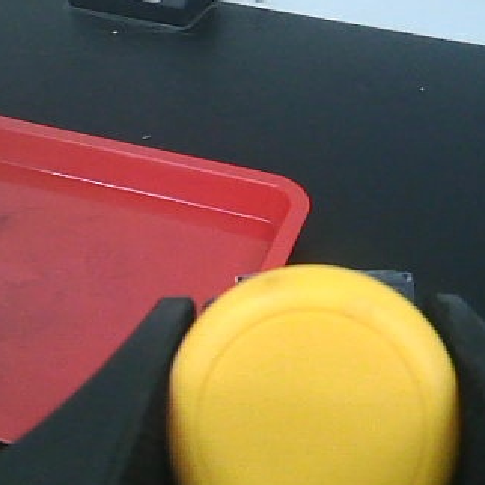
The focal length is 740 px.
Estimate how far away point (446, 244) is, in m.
0.565
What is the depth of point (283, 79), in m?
0.763
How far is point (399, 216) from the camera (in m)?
0.590
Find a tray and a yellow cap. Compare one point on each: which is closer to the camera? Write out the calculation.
Tray: pixel (2, 249), depth ≈ 53.1 cm
Yellow cap: pixel (314, 422), depth ≈ 8.7 cm
Depths: 8.7 < 53.1
Closer: yellow cap
